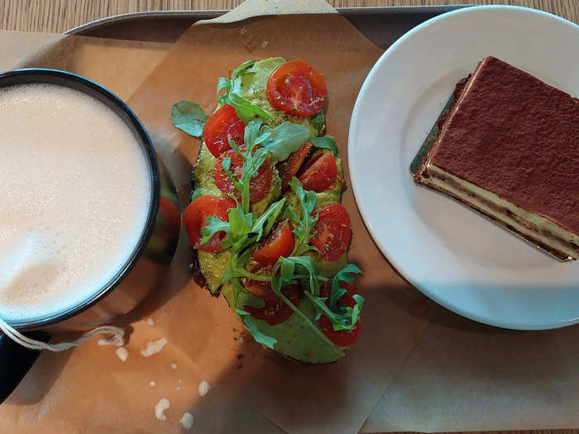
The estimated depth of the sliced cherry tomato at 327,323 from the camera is 36.6cm.
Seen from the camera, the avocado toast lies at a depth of 35.9cm.
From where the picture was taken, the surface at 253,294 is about 36.5cm away.
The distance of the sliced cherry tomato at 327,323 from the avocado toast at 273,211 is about 6.6cm.
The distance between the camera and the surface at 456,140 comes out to 37.1cm.
